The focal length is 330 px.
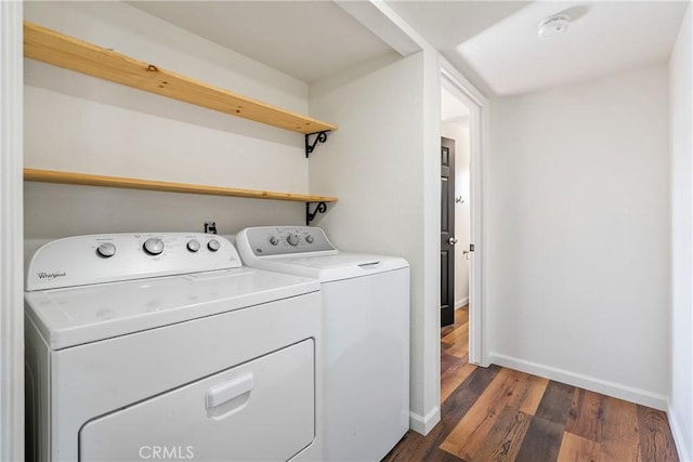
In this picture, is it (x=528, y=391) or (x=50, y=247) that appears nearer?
(x=50, y=247)

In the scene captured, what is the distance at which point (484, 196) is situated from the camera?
246 cm

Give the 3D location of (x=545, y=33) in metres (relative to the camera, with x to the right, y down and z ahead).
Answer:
(0.92, -0.92, 1.51)

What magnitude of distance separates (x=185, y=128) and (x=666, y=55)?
2576mm

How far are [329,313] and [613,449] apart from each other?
158cm

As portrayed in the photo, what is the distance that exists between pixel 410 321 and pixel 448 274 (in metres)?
1.83

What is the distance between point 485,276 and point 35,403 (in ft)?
8.11

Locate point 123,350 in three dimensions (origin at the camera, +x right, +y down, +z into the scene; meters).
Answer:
(-0.49, 0.26, 0.72)

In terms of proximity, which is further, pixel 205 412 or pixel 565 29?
pixel 565 29

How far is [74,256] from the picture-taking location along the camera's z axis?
111 cm

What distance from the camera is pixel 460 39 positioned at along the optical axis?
1.64 m

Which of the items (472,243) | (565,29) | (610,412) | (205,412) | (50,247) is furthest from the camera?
(472,243)

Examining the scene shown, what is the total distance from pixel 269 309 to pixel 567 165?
7.19 ft

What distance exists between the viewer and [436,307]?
1.78 meters

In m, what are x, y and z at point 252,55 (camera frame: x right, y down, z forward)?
(-0.53, -0.99, 1.84)

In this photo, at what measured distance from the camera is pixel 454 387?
2.15m

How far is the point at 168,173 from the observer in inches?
60.8

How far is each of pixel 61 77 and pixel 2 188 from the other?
2.68 ft

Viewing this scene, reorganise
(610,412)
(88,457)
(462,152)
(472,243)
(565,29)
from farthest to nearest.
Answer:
(462,152), (472,243), (610,412), (565,29), (88,457)

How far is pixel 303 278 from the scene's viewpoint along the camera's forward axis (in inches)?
47.3

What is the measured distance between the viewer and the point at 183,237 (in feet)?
4.65

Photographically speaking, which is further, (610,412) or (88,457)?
(610,412)

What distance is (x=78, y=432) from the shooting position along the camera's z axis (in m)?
0.67
